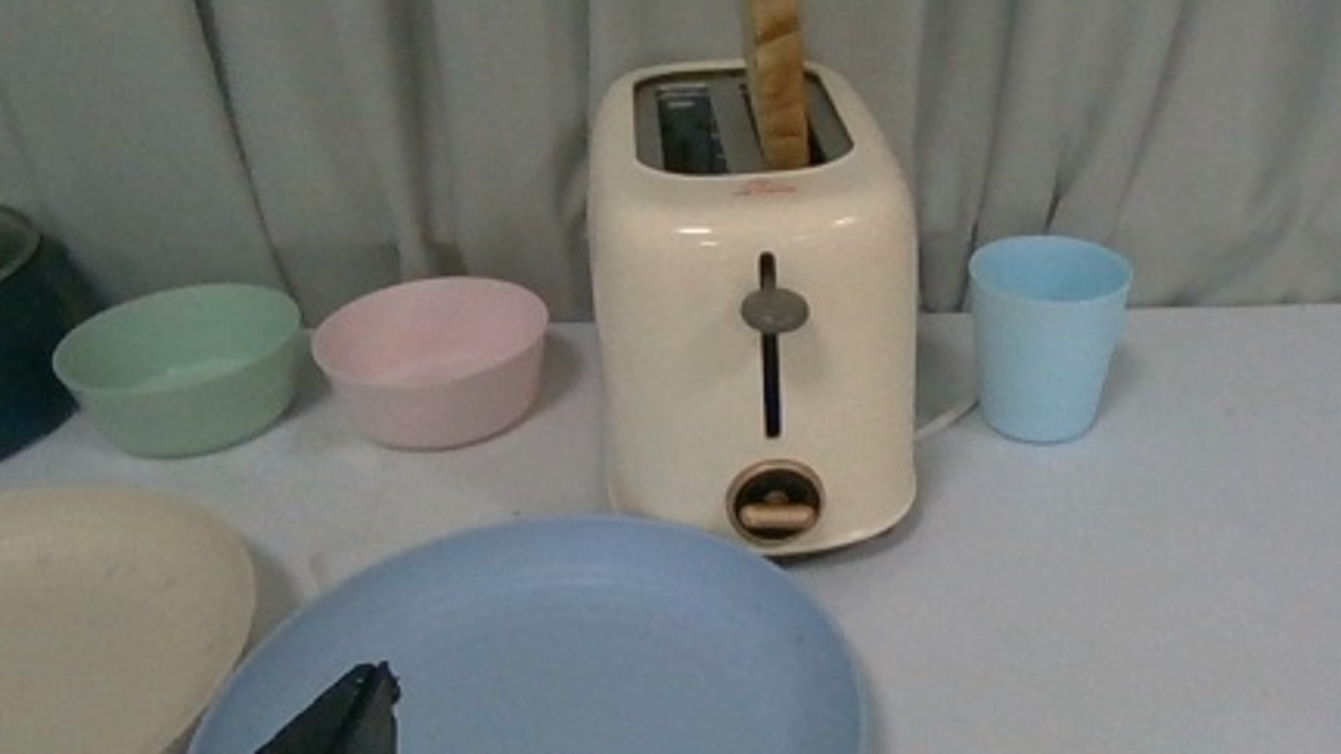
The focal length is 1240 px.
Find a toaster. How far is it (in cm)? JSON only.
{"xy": [752, 287], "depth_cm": 45.6}
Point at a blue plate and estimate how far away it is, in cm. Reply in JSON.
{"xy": [628, 712], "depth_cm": 45.1}
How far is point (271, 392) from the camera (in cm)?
62.1
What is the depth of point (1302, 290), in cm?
71.2
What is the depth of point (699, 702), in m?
0.453
